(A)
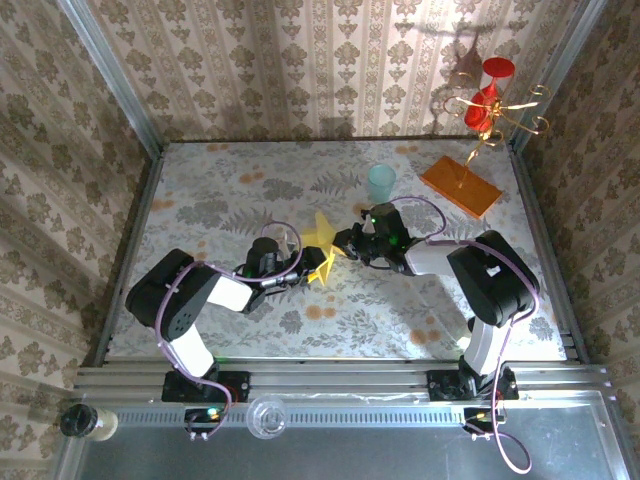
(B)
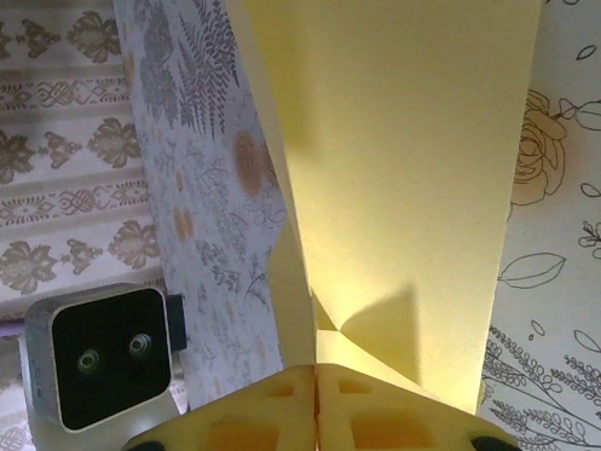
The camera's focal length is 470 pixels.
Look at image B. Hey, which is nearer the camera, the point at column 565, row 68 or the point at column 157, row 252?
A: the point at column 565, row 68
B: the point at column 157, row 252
A
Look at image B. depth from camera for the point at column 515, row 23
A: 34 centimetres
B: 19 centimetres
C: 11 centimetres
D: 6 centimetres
C
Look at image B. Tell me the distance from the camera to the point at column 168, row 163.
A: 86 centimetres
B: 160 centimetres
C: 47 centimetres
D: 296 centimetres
C
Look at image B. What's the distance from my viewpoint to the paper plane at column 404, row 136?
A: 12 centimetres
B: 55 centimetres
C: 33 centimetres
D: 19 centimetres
A
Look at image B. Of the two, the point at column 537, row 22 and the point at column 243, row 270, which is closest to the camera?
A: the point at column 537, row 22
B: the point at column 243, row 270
A
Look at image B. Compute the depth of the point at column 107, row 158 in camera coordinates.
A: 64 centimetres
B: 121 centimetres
A
